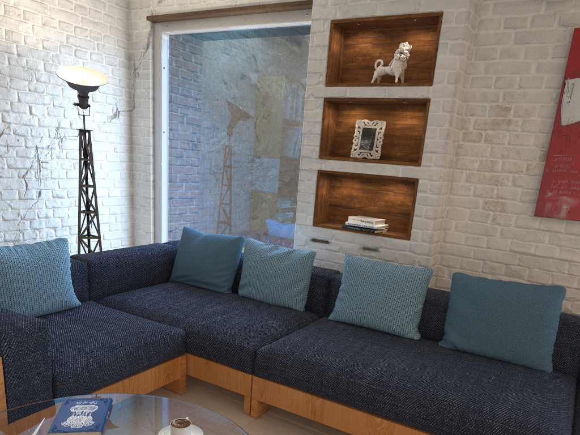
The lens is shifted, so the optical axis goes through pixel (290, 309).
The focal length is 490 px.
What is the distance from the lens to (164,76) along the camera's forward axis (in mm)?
4058

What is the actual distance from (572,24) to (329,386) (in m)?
2.24

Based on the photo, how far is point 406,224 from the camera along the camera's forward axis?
10.5 feet

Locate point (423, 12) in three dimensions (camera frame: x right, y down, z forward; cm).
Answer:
(74, -165, 273)

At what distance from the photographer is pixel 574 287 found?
279 centimetres

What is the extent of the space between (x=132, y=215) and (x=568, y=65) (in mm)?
3487

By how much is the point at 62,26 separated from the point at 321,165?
2.18m

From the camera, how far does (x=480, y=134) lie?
287 cm

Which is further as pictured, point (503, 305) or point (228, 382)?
point (228, 382)

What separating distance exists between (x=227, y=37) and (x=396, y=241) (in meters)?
2.07

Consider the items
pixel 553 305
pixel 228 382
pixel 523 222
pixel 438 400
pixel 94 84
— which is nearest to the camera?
pixel 438 400

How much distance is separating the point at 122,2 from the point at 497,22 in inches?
114

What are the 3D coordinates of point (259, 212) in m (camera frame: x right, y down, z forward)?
(-0.24, -0.76, 3.89)

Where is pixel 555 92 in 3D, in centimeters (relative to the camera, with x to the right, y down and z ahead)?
(142, -116, 264)

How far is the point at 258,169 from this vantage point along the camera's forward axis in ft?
12.5

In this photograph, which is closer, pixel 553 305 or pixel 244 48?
pixel 553 305

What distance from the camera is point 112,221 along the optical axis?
4.32m

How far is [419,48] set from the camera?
294 centimetres

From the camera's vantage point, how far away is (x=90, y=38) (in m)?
3.78

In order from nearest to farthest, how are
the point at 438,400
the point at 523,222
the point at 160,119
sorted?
1. the point at 438,400
2. the point at 523,222
3. the point at 160,119

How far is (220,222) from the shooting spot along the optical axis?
411cm

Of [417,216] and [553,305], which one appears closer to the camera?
[553,305]

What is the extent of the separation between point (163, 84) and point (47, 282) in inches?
89.3
